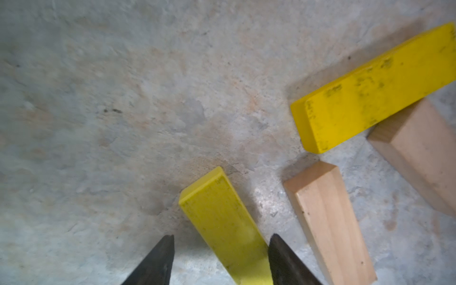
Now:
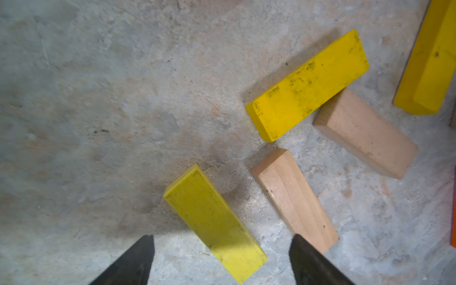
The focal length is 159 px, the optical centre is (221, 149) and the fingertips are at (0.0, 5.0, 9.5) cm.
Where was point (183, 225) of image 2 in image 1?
[194, 235]
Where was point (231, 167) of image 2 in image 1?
[261, 175]
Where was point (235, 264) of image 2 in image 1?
out of view
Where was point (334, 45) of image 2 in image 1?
[421, 40]
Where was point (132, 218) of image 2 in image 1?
[137, 218]
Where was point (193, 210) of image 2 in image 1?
[213, 223]
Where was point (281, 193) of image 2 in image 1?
[320, 218]
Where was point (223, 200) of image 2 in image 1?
[249, 215]
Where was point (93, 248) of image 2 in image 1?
[89, 246]
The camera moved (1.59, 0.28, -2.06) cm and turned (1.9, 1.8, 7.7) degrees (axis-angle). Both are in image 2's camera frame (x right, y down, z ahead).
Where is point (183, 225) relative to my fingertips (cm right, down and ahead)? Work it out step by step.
Match in image 1: (194, 235)
Lens distortion: small
With the camera's turn undone = (194, 235) rotated by (-1.9, -1.8, -7.7) degrees = (201, 246)
Disparity in y = 246 - 225 = 21 px
Pixels from centre = 246 - 149 = 97 px
Depth = (focal length × move down - pixels from centre × move ahead) / disparity = (159 × 0.28 - 97 × (-2.06)) / 21 = (44.52 - (-199.82)) / 21 = 244.34 / 21 = 11.6 cm
Right of the camera ≈ -2.8 cm
Down from the camera ≈ 5.2 cm
Offset = (right, down, depth) - fingertips = (-2.8, 5.2, 11.6) - (0.0, 5.0, 9.5) = (-2.8, 0.2, 2.1) cm
Between the fingers? no
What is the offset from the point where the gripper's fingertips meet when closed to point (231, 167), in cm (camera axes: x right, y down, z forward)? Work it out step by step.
Match in image 1: (261, 175)
Lens distortion: small
With the camera's turn undone = (261, 175) rotated by (-1.9, -1.8, -7.7) degrees = (259, 175)
Disparity in x = 259 - 231 = 28 px
Pixels from centre = 259 - 221 = 38 px
Depth = (focal length × move right - pixels from centre × move ahead) / disparity = (159 × 1.59 - 38 × (-2.06)) / 28 = (252.81 - (-78.28)) / 28 = 331.09 / 28 = 11.8 cm
Right of the camera = (x - centre x) × depth / focal length = (231 - 221) × 11.8 / 159 = 0.7 cm
Down from the camera = (y - centre y) × depth / focal length = (167 - 149) × 11.8 / 159 = 1.3 cm
Offset = (right, down, depth) - fingertips = (0.7, 1.3, 11.8) - (0.0, 5.0, 9.5) = (0.7, -3.7, 2.3) cm
Between the fingers? no
